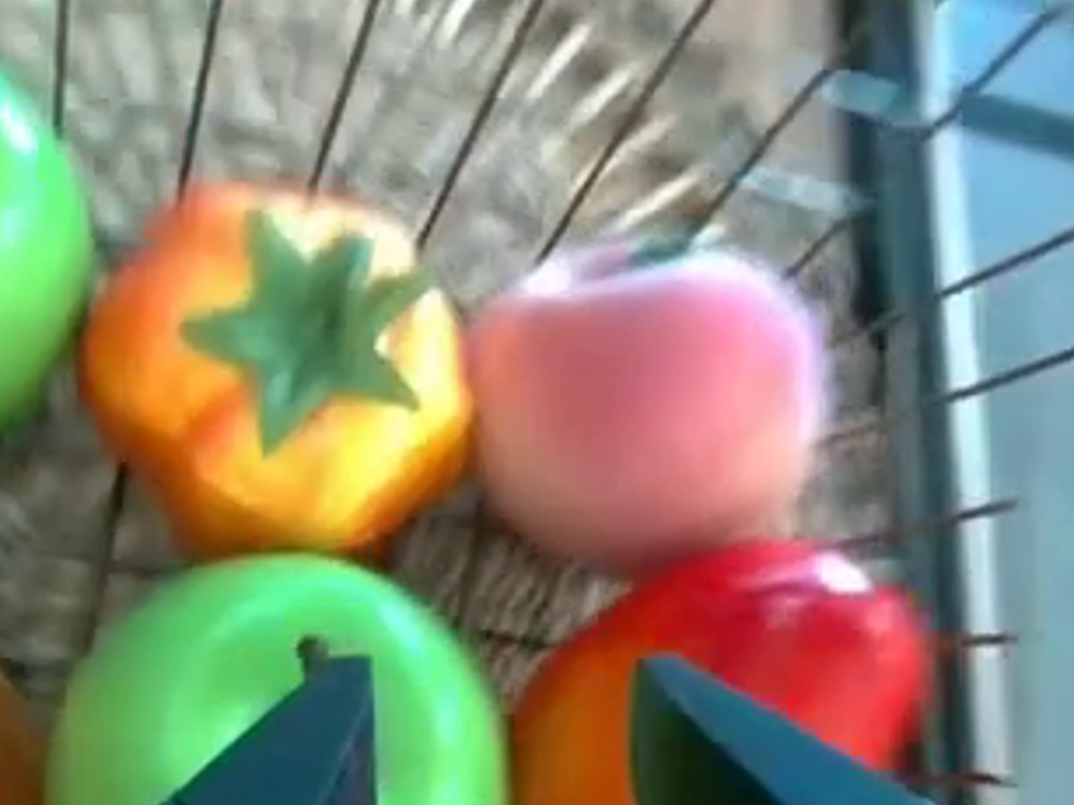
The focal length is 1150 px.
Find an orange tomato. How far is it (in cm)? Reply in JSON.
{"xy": [215, 316], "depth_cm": 19.9}
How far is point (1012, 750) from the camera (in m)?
0.296
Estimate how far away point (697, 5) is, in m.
0.342
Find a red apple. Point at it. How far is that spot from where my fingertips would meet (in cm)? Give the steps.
Where the fingertips would meet: at (521, 735), depth ~ 10.9 cm
Red apple: at (652, 344), depth ~ 20.8 cm
Ahead = object depth - fingertip depth = 20.8 - 10.9 = 9.9 cm
Right of the fingertips ~ 3.4 cm
Down from the fingertips ~ -5.4 cm
Distance = sqrt(ahead**2 + right**2 + down**2) = sqrt(9.9**2 + 3.4**2 + (-5.4)**2) = 11.8 cm
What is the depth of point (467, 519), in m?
0.256
